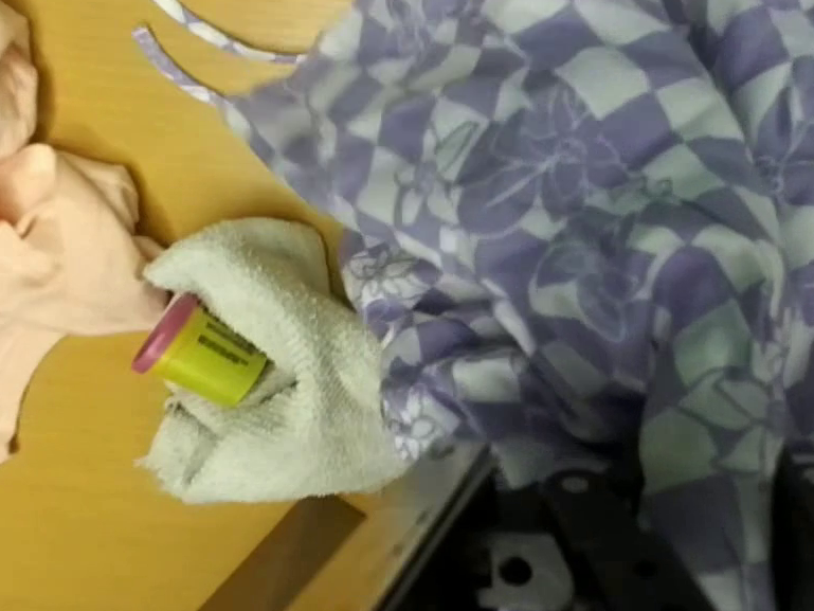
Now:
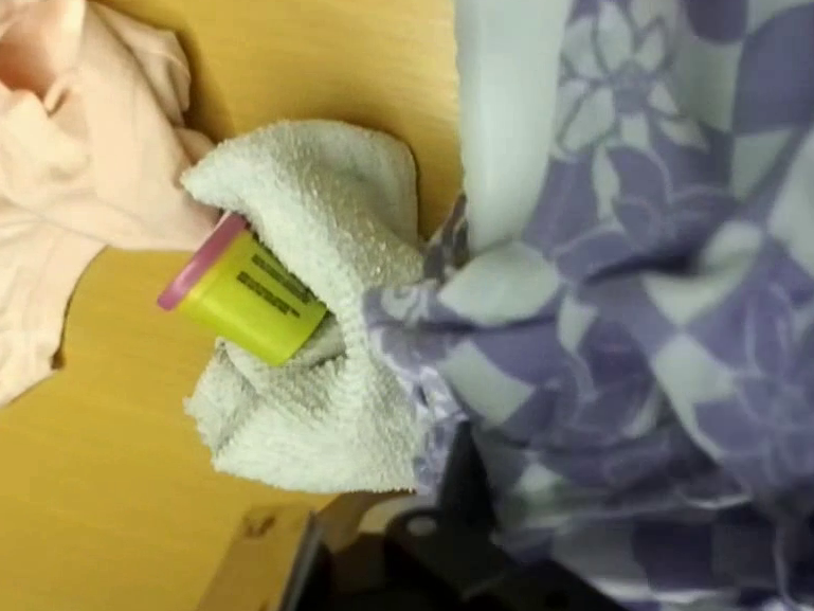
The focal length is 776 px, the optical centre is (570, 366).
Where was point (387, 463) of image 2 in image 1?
[331, 464]
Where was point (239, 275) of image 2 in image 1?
[199, 338]
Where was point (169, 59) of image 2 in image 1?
[123, 186]
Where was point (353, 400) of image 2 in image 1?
[305, 413]
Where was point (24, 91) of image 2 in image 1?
[1, 221]
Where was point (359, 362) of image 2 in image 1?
[307, 383]
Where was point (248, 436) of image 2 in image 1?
[216, 462]
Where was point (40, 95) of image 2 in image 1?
[13, 223]
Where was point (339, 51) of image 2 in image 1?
[256, 167]
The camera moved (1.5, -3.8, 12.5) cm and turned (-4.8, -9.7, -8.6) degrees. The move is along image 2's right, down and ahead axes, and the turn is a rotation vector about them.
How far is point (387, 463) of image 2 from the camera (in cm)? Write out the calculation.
Match in image 1: (331, 464)
Lens distortion: small
With the camera's turn undone = (331, 464) rotated by (4.8, 9.7, 8.6) degrees = (463, 371)
Disparity in y = 371 - 463 = -92 px
Pixels from centre = 371 - 366 = 5 px
Depth = (focal length * move down - pixels from centre * move ahead) / disparity = (776 * (-3.8) - 5 * 12.5) / (-92) = (-2948.8 - 62.5) / (-92) = -3011.3 / (-92) = 32.7 cm
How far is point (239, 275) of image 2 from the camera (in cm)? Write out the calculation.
Match in image 1: (199, 338)
Lens distortion: small
With the camera's turn undone = (199, 338) rotated by (4.8, 9.7, 8.6) degrees = (359, 233)
Disparity in x = 359 - 239 = 120 px
Pixels from centre = 359 - 570 = -211 px
Depth = (focal length * move right - pixels from centre * move ahead) / disparity = (776 * 1.5 - (-211) * 12.5) / 120 = (1164 - (-2637.5)) / 120 = 3801.5 / 120 = 31.7 cm
